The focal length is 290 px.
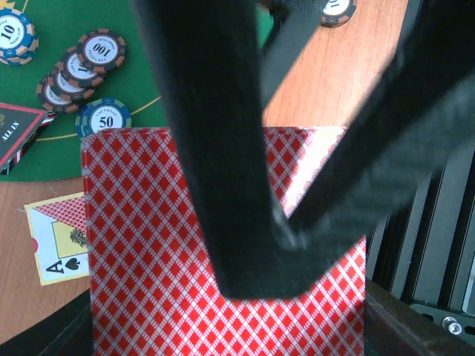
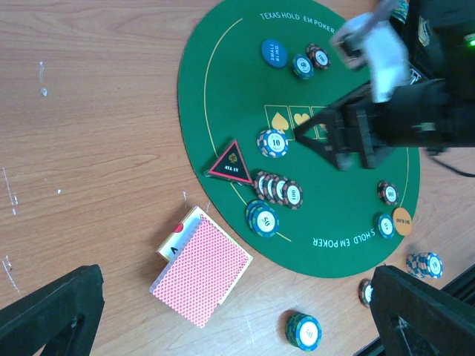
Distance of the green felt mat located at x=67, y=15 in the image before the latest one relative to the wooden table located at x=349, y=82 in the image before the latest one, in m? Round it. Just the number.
0.25

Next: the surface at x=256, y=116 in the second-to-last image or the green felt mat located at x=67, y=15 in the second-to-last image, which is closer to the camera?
surface at x=256, y=116 in the second-to-last image

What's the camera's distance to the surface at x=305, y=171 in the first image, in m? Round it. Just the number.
0.07

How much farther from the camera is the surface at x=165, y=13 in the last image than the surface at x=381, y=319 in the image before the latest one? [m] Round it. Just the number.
0.32

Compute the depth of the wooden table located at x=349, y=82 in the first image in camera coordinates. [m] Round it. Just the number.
0.24

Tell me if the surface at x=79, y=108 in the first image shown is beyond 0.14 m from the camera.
yes

